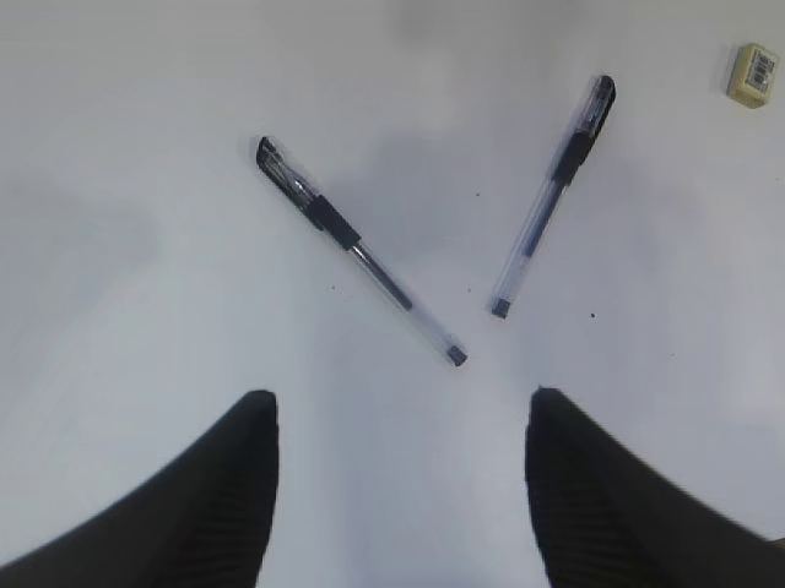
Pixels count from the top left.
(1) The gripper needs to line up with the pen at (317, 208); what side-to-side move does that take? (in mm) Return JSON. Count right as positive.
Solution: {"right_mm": -41}
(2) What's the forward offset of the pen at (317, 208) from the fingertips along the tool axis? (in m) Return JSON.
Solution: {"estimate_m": 0.190}
